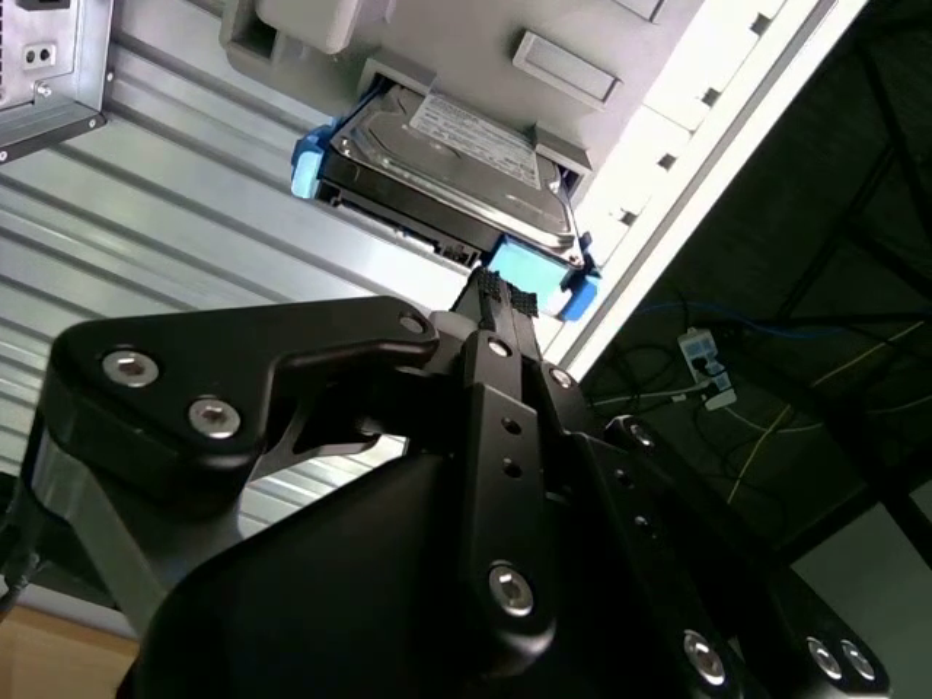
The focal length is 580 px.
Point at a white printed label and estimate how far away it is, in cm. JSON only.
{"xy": [441, 120], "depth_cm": 26.1}
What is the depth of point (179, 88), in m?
0.330
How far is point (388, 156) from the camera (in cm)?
20.0
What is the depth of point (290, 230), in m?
0.375
